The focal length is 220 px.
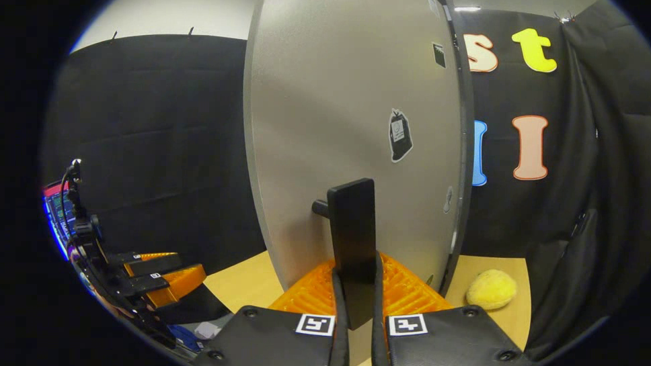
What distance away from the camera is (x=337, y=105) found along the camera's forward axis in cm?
12.8

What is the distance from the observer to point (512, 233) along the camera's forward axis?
0.694m

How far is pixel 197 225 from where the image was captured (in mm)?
877

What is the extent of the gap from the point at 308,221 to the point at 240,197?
3.204 feet

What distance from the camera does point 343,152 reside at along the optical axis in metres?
0.137

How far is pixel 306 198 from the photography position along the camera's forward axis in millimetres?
124

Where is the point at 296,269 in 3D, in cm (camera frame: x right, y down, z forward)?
(-2.0, 6.1, 12.4)

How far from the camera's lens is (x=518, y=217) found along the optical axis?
2.201 ft

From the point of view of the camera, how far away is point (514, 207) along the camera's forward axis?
0.675 meters

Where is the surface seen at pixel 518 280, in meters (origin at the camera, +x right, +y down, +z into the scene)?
(0.712, 0.467, 0.498)

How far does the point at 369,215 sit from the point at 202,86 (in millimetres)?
998

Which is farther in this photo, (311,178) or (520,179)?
(520,179)

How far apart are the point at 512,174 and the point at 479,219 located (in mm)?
279

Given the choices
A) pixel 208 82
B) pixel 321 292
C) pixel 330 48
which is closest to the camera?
pixel 321 292

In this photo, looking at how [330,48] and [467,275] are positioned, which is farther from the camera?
[467,275]

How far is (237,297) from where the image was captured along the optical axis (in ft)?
2.455

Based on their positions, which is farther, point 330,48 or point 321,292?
point 330,48

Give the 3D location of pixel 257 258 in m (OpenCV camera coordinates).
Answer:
(-0.380, 0.465, 1.068)

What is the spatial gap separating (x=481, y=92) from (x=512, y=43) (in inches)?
14.60

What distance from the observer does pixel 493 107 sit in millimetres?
639

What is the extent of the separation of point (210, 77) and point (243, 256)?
39.95 inches

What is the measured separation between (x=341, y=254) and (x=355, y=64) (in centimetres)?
14.0

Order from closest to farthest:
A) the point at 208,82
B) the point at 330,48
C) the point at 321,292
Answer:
the point at 321,292
the point at 330,48
the point at 208,82
